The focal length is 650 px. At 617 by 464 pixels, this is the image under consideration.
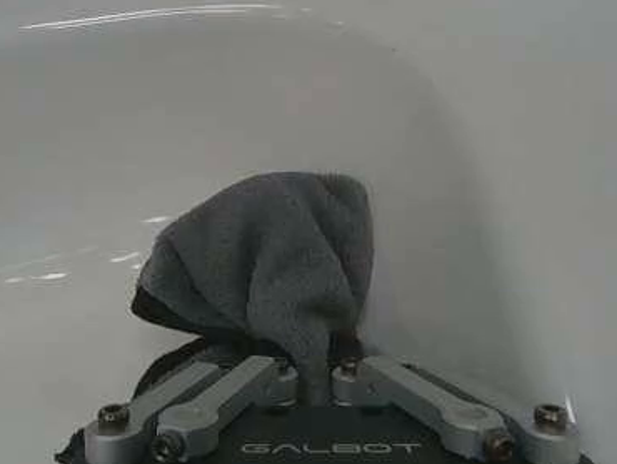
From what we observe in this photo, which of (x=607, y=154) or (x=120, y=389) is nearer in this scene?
(x=607, y=154)

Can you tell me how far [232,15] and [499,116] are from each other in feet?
0.343

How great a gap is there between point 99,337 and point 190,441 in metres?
0.185

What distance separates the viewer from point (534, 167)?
0.586 feet

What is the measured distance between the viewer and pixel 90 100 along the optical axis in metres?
0.262

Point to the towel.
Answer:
[267, 262]

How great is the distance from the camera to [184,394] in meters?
0.138

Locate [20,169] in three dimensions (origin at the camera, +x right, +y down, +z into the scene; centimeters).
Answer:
(-12.9, -2.8, 28.4)

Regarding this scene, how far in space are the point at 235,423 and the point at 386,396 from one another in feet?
0.115

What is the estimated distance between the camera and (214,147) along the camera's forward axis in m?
0.274

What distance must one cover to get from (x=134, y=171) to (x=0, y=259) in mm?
81

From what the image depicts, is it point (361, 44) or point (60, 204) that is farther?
point (60, 204)

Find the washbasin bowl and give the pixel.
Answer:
[504, 131]

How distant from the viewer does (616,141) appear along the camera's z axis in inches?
7.06

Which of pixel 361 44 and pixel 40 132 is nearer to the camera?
pixel 361 44

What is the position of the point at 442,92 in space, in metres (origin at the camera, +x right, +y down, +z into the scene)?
(0.040, -0.042, 0.198)

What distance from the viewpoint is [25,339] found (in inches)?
11.57

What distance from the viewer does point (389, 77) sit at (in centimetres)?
21.3

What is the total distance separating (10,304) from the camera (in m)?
0.299
